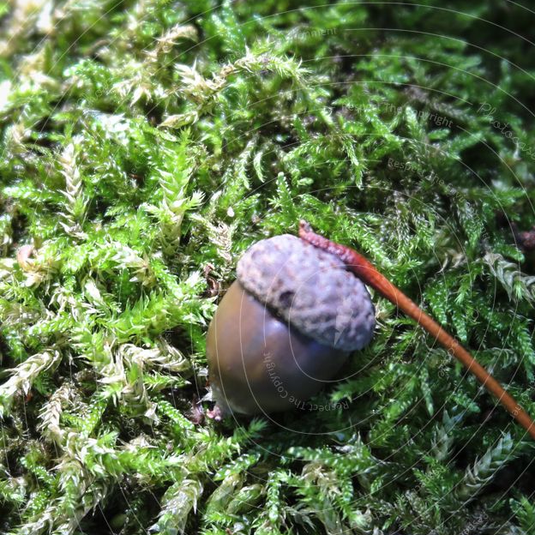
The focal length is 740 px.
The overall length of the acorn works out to 2.2 cm.
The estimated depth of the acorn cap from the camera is 7.9 cm.
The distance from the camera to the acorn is 8.0 cm.
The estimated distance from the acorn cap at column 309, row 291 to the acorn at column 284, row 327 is 0.5 cm.
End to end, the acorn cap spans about 1.6 cm.
